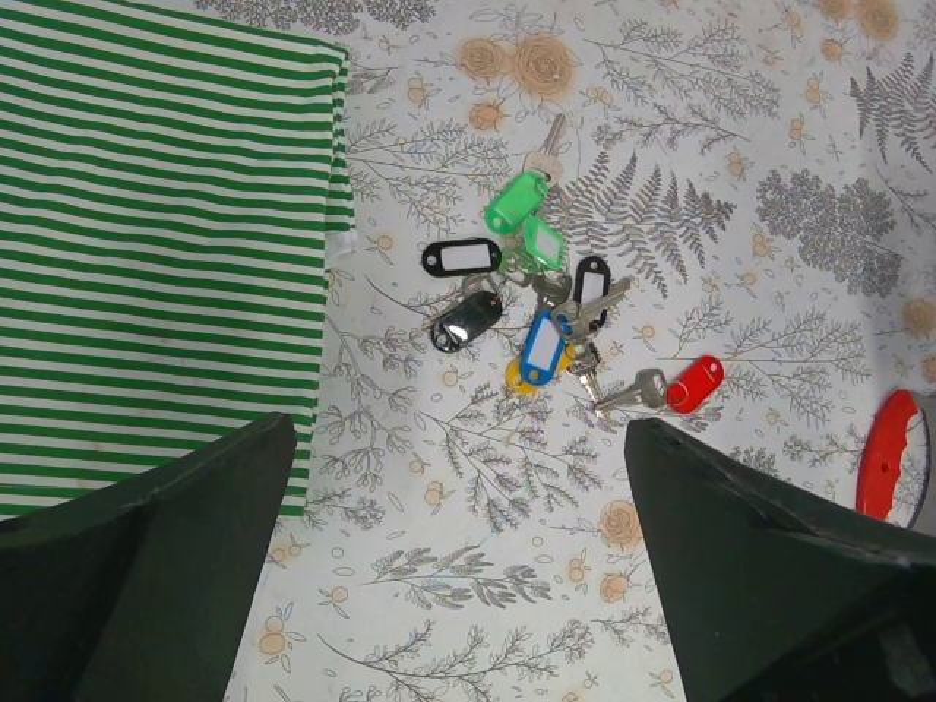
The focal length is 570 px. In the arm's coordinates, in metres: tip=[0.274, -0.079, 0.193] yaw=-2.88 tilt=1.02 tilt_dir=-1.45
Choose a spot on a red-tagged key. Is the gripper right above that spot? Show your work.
Red-tagged key: at (704, 376)
Going straight down, the gripper lands at: (389, 431)
Error right in the picture ≈ 0.201 m
Error up in the picture ≈ 0.036 m
Picture right, in the arm's axes = (cos(yaw), sin(yaw)) = (cos(-2.88), sin(-2.88)) = (-0.966, -0.259)
Picture up, in the arm's axes = (-sin(yaw), cos(yaw)) = (0.259, -0.966)
Move = error right * picture right + error up * picture up = 0.201 * (-0.966, -0.259) + 0.036 * (0.259, -0.966) = (-0.185, -0.087) m
Goal = tip + move = (0.274, -0.079) + (-0.185, -0.087) = (0.089, -0.166) m
Distance to move = sqrt((-0.185)^2 + (-0.087)^2) = 0.204 m
Lined up (within 0.02 m)? 0.204 >= 0.02, so no
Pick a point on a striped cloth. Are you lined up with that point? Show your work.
Striped cloth: at (177, 189)
Going straight down, the gripper lands at: (389, 431)
Error right in the picture ≈ -0.119 m
Error up in the picture ≈ 0.129 m
Picture right, in the arm's axes = (cos(yaw), sin(yaw)) = (cos(-2.88), sin(-2.88)) = (-0.966, -0.259)
Picture up, in the arm's axes = (-sin(yaw), cos(yaw)) = (0.259, -0.966)
Move = error right * picture right + error up * picture up = -0.119 * (-0.966, -0.259) + 0.129 * (0.259, -0.966) = (0.148, -0.094) m
Goal = tip + move = (0.274, -0.079) + (0.148, -0.094) = (0.422, -0.173) m
Distance to move = sqrt(0.148^2 + (-0.094)^2) = 0.175 m
Lined up (within 0.02 m)? 0.175 >= 0.02, so no
